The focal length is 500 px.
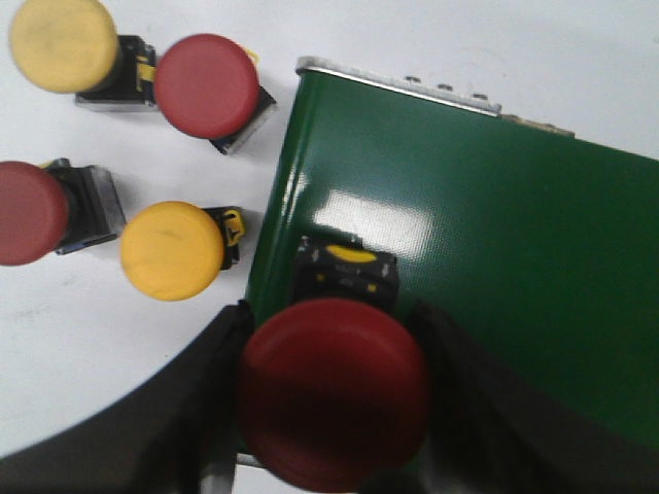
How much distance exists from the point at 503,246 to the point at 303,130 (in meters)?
0.091

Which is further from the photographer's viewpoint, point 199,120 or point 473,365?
point 199,120

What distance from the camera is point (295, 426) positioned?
101mm

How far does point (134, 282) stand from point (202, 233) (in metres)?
0.031

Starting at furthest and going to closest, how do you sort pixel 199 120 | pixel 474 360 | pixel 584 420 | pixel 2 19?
pixel 2 19
pixel 199 120
pixel 474 360
pixel 584 420

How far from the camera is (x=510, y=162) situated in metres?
0.199

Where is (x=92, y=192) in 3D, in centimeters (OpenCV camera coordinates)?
(-10.7, -1.4, 22.8)

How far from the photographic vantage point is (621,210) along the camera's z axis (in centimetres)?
20.3

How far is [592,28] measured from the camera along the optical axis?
0.271 meters

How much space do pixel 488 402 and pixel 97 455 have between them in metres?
0.056

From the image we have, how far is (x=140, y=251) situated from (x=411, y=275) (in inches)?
4.08

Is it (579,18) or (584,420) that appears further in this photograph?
(579,18)

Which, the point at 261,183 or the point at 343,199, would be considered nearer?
the point at 343,199

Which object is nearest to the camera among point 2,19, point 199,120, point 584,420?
point 584,420

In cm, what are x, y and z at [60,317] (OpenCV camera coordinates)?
(-13.7, 4.7, 25.8)

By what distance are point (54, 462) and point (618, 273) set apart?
0.206m

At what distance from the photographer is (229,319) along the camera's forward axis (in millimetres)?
115

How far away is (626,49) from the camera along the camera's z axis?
0.272 metres

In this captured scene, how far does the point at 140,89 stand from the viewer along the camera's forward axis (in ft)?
0.739

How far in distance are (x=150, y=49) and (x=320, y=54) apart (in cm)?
8.3

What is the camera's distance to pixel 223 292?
264 mm

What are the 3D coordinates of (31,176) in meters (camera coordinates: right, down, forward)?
(-0.107, -0.017, 0.182)

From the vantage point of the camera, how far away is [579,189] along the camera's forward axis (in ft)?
0.661
